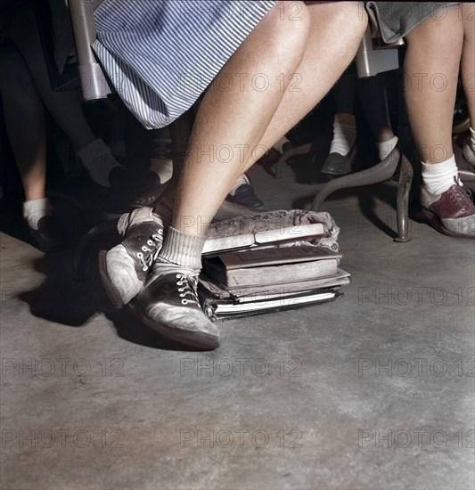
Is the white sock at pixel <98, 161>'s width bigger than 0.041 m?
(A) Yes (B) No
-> (A)
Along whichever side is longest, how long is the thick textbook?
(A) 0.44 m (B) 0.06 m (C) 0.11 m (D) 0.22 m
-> (D)
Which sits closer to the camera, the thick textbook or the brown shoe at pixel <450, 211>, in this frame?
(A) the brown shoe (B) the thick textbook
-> (B)
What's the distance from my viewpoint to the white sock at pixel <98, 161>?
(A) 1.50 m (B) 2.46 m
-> (B)
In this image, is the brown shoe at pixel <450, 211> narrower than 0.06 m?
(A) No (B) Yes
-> (A)
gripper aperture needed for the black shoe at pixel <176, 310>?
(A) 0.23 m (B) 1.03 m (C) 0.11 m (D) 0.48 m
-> (C)
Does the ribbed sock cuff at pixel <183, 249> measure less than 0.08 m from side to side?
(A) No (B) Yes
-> (B)
